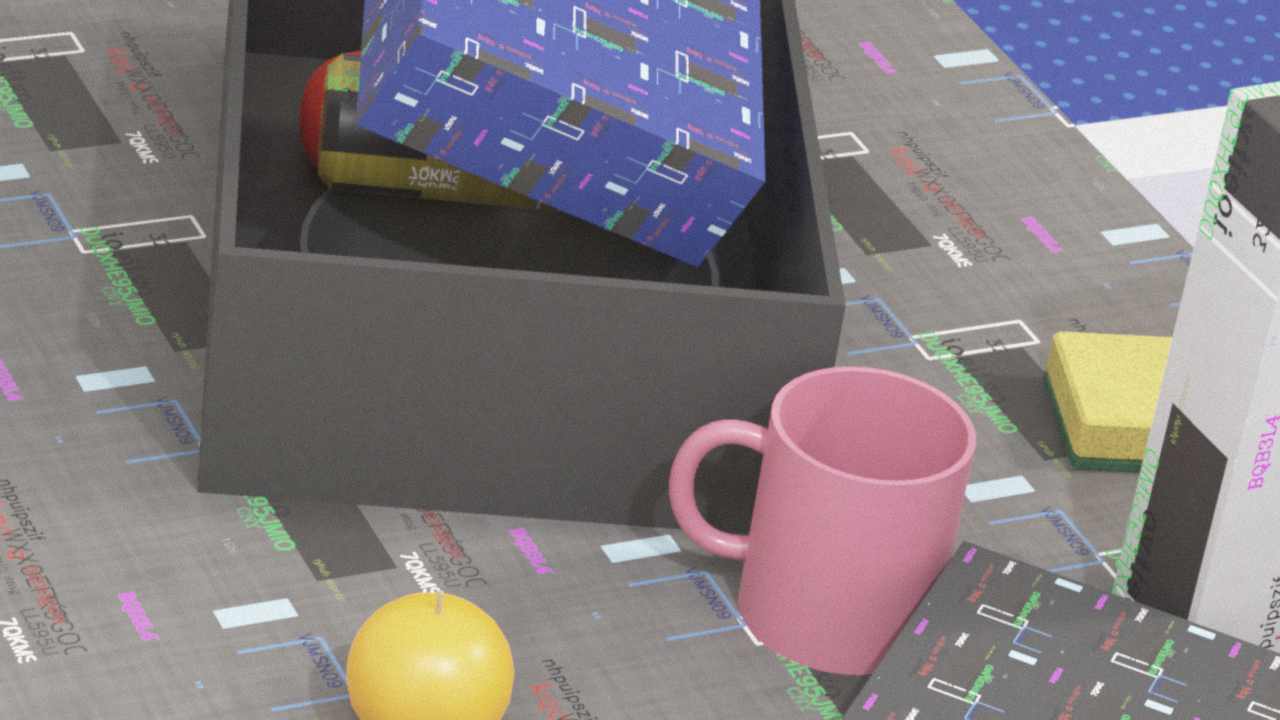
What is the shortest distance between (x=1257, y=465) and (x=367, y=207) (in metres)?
0.459

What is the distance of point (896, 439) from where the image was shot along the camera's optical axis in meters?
1.790

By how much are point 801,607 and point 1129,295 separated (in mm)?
362

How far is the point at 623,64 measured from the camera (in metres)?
1.824

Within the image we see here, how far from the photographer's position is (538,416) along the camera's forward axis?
179.5 cm

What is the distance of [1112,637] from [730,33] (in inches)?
13.47

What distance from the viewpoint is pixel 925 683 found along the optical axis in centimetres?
166.5

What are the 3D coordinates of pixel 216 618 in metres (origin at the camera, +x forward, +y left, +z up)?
(1.736, 0.172, -0.105)

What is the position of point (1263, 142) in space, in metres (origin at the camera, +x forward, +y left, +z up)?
(1.634, -0.239, 0.083)

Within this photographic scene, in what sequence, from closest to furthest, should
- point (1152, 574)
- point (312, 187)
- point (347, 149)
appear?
point (1152, 574)
point (347, 149)
point (312, 187)

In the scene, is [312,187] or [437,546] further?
[312,187]

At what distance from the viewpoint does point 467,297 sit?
1760mm

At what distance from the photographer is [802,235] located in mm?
1865

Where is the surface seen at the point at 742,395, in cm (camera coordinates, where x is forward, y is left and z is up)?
(179.4, -4.3, -1.5)

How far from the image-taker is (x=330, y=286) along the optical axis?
1.753 m

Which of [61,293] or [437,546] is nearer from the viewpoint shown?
[437,546]

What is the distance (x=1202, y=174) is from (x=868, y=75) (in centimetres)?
127.4

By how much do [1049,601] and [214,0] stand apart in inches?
25.48

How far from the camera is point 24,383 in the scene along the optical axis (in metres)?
1.858

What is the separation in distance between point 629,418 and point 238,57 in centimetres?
24.7

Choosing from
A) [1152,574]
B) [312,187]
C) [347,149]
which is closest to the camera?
[1152,574]

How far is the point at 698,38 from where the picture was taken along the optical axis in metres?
1.864

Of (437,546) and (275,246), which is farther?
(275,246)
